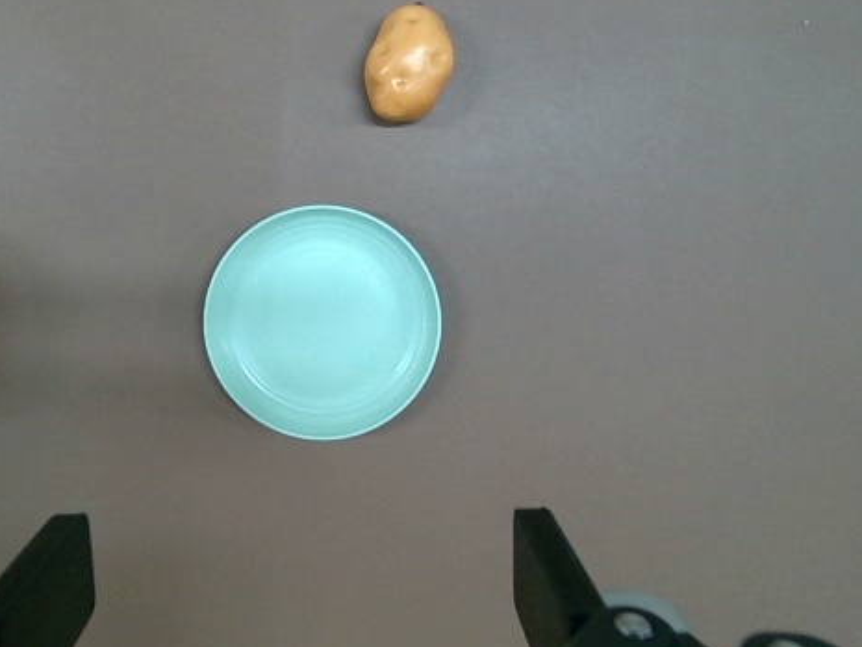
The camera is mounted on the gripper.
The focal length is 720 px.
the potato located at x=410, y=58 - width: 63 mm
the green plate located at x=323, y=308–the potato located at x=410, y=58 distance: 216 mm
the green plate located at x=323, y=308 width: 196 mm
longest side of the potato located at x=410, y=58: 91 mm
